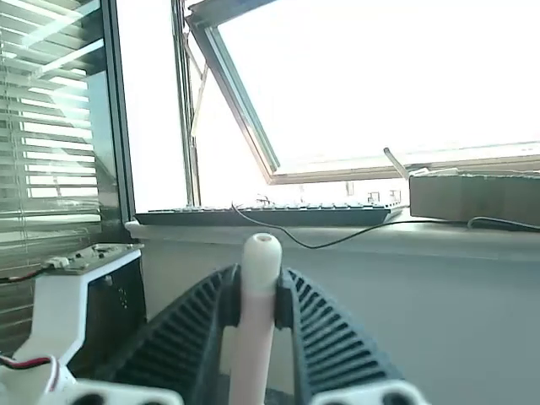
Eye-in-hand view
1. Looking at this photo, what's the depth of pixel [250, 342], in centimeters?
Depth: 12.4 centimeters.
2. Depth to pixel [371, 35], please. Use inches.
About 26.2 inches.
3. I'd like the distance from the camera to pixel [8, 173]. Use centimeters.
Looks like 55.1 centimeters.
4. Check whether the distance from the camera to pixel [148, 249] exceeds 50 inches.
no
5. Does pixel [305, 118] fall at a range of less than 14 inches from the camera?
no
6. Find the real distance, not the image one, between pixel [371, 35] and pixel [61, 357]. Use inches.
Roughly 26.4 inches in a straight line.
